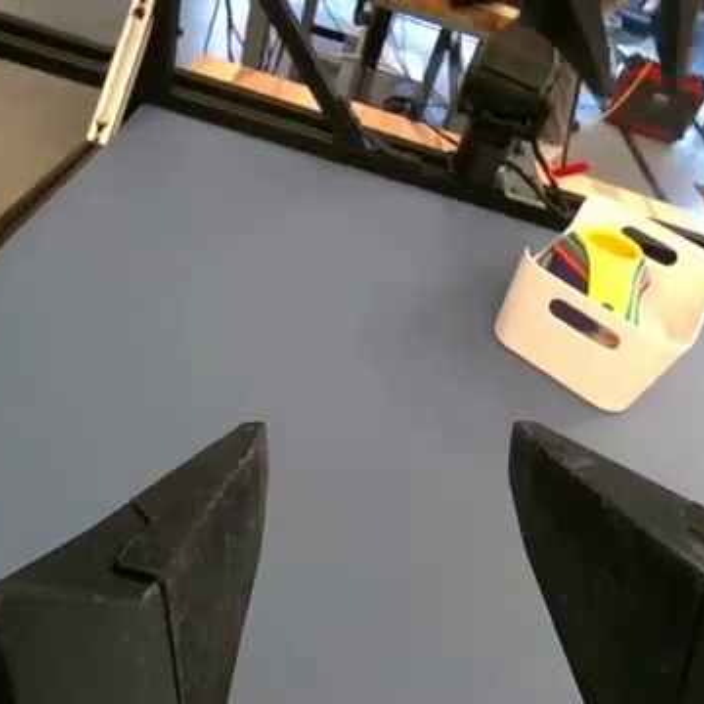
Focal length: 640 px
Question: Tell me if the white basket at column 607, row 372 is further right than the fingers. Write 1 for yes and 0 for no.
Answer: 1

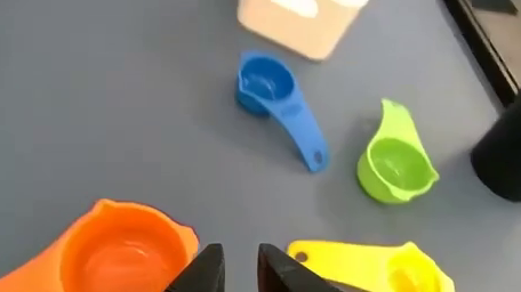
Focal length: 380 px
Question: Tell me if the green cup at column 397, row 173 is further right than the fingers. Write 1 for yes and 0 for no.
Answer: 1

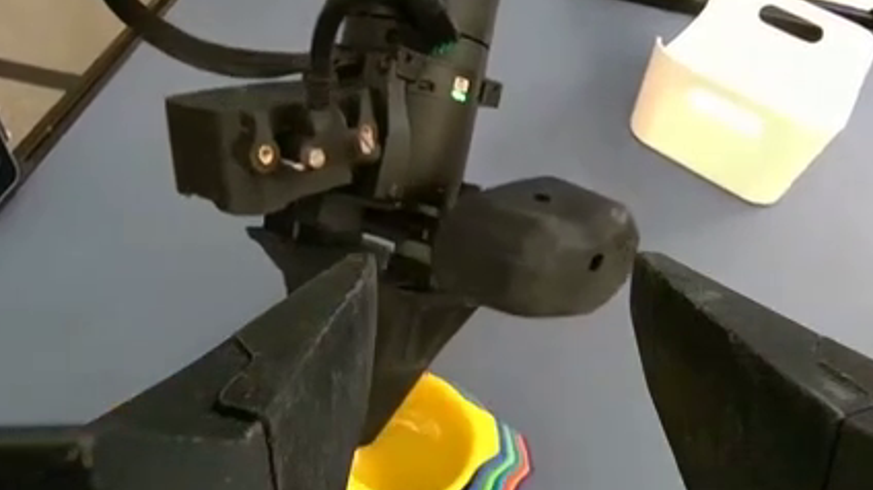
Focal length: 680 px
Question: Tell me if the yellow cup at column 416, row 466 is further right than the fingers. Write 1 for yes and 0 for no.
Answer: 0

